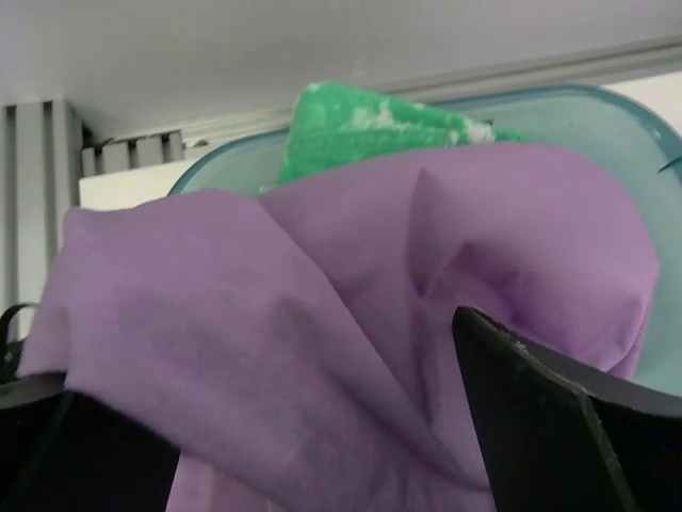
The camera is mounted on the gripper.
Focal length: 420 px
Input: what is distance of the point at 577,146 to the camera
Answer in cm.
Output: 31.8 centimetres.
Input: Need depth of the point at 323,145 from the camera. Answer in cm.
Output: 23.0 centimetres.
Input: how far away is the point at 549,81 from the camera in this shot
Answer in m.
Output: 0.445 metres.
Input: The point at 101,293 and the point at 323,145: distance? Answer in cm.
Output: 16.0 centimetres.
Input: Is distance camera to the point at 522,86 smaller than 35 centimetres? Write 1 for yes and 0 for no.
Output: 0
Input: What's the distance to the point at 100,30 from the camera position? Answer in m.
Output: 0.320 metres.
